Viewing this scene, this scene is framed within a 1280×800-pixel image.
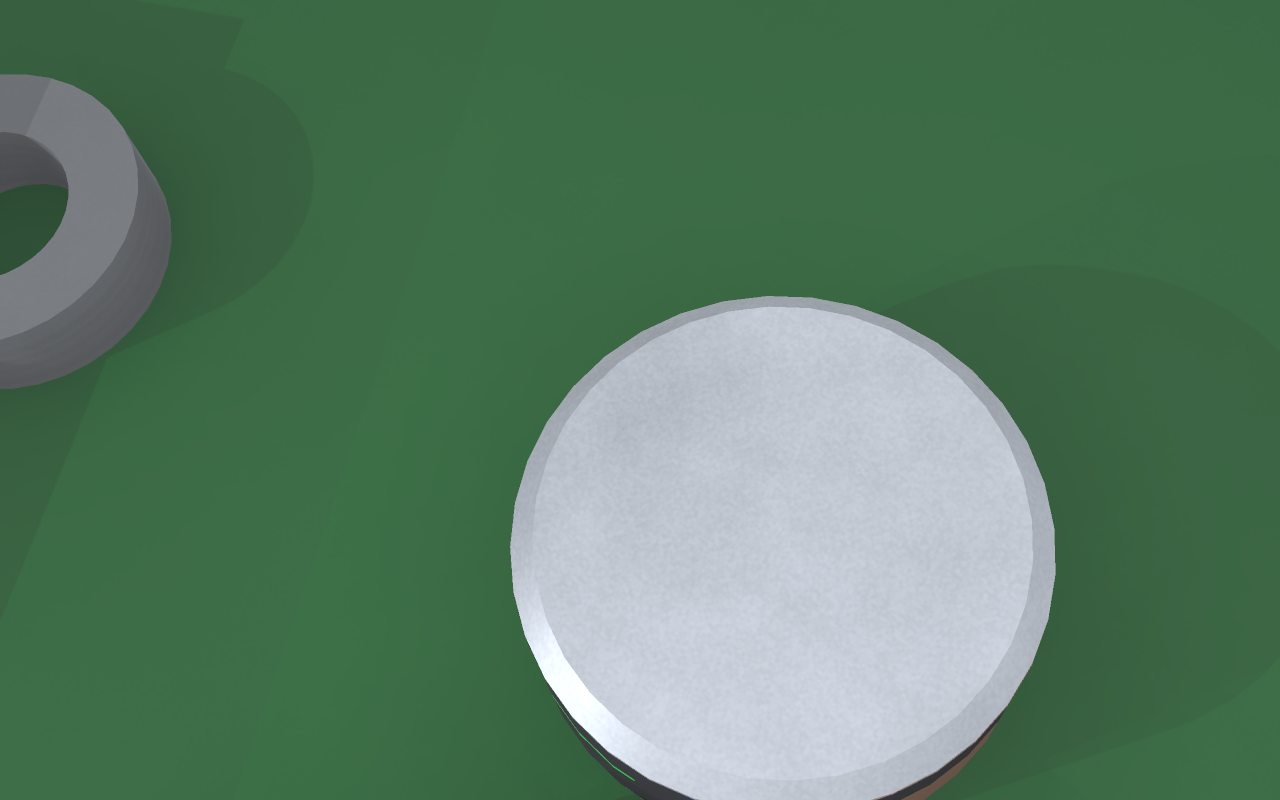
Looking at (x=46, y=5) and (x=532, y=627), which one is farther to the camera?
(x=46, y=5)

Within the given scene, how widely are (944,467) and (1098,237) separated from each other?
7.8 cm

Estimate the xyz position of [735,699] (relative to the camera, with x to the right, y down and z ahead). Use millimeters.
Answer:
(14, 44, 243)

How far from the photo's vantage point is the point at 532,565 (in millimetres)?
253

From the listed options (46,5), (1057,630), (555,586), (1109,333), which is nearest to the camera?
(555,586)

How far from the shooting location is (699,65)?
33.0 centimetres

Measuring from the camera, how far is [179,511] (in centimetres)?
29.9

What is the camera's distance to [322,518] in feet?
0.972

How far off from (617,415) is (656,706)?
48mm

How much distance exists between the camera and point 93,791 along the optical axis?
0.915 feet

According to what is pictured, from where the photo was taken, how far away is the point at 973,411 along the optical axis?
259mm

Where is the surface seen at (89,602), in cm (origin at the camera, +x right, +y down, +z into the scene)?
(-9.8, 3.6, 29.3)

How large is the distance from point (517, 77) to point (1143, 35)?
125 millimetres

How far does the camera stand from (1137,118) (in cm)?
31.8

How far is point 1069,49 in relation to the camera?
32.6cm

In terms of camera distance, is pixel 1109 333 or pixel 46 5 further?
pixel 46 5

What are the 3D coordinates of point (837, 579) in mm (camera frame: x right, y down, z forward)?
(30, 27, 249)

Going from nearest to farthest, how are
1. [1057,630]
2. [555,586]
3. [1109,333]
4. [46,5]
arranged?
1. [555,586]
2. [1057,630]
3. [1109,333]
4. [46,5]

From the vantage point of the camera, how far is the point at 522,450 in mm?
299

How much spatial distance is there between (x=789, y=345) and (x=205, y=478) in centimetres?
11.2

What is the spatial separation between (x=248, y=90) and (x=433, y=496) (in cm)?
9.9

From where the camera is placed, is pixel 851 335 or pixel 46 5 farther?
pixel 46 5

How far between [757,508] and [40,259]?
0.142m
